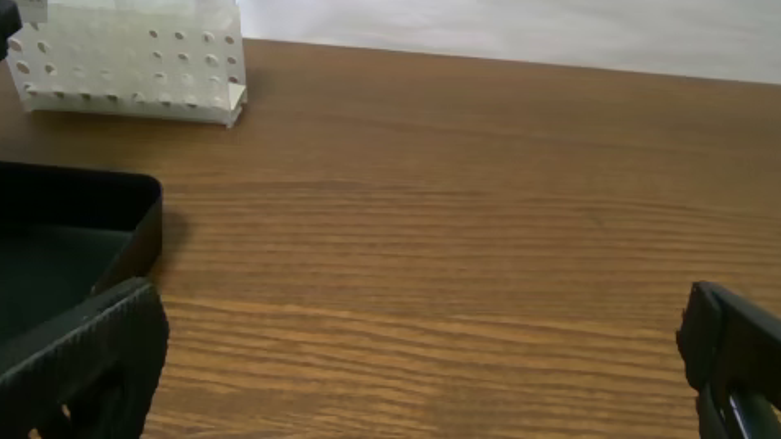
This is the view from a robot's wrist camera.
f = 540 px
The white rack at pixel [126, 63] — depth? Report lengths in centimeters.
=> Approx. 43.3 cm.
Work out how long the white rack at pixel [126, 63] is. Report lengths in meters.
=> Approx. 0.190 m.
